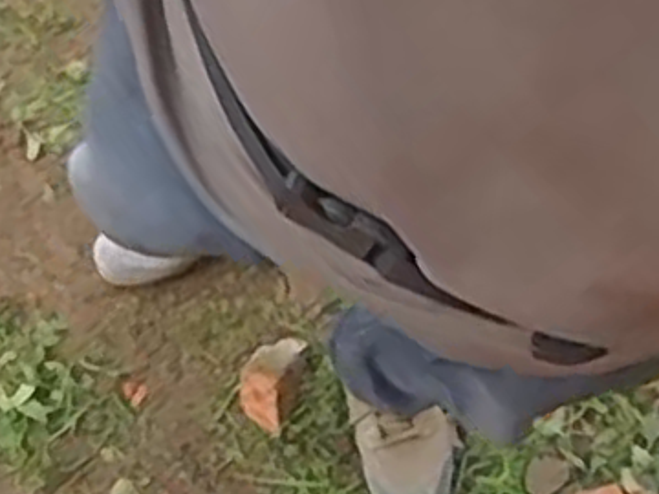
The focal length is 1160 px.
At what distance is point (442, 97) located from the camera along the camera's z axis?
1.177 feet

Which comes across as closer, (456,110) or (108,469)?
(456,110)

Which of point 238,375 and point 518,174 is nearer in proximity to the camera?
point 518,174

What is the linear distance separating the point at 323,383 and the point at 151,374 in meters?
0.223

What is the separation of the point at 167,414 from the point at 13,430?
19.8 centimetres

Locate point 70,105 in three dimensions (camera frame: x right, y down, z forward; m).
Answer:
(-0.359, -0.197, 1.592)

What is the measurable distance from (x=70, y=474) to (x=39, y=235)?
327 mm

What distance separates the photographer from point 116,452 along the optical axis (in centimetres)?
146.2

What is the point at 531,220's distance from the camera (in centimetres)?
38.5

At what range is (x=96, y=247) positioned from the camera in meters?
1.491

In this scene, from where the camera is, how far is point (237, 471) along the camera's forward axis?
1.465m

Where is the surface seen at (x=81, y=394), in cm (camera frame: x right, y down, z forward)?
(-31.8, 18.9, 147.7)

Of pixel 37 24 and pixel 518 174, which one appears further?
pixel 37 24

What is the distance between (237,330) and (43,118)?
1.327 feet

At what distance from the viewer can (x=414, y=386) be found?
1.253m

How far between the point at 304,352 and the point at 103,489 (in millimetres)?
308

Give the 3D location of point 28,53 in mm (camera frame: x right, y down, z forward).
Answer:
(-418, -269, 1593)

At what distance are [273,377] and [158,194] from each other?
2.350 ft

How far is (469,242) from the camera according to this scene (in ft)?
1.344

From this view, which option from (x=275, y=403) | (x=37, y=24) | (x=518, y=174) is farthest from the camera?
(x=37, y=24)

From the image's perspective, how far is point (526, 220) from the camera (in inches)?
15.23

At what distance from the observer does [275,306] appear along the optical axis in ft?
4.952

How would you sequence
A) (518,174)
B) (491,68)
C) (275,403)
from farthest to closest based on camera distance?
(275,403), (518,174), (491,68)
